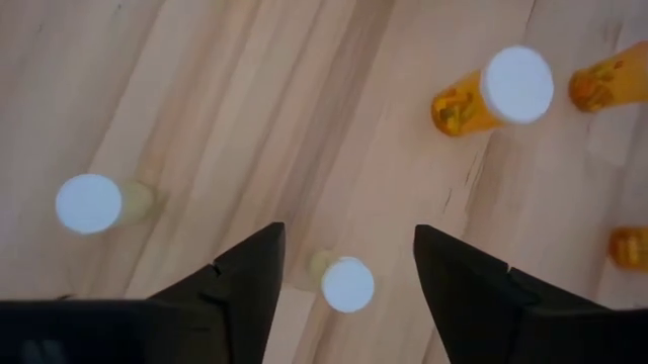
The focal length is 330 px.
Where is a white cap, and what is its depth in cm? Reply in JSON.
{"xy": [516, 84], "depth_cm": 19.0}
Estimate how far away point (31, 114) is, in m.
0.192
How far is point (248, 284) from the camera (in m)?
0.071
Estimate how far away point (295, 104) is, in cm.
22.7
